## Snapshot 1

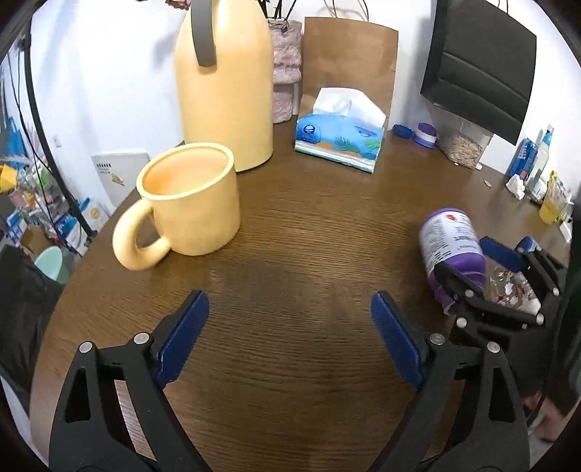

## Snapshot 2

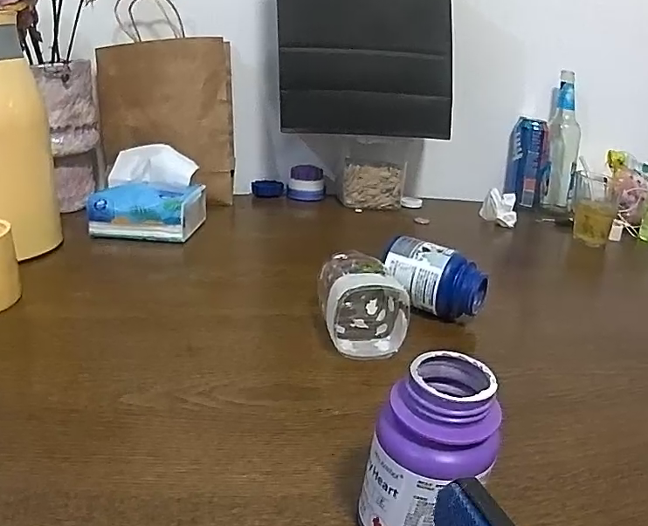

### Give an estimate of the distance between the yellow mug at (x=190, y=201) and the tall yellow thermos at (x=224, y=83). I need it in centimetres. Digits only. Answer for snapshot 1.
15.3

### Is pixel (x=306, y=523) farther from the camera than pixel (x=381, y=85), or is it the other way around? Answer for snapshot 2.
pixel (x=381, y=85)

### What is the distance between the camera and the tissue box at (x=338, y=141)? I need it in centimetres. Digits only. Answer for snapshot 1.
30.6

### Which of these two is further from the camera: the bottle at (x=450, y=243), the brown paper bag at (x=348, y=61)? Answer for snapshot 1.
brown paper bag

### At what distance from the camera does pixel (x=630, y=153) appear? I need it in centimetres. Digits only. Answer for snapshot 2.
96.1

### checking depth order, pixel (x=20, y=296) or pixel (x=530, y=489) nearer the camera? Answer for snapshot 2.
pixel (x=530, y=489)

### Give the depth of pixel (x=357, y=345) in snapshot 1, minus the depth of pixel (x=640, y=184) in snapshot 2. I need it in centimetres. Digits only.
-74.0

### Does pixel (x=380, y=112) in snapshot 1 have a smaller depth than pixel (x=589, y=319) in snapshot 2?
yes

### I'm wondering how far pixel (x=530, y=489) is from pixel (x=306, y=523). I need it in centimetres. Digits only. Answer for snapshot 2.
14.6

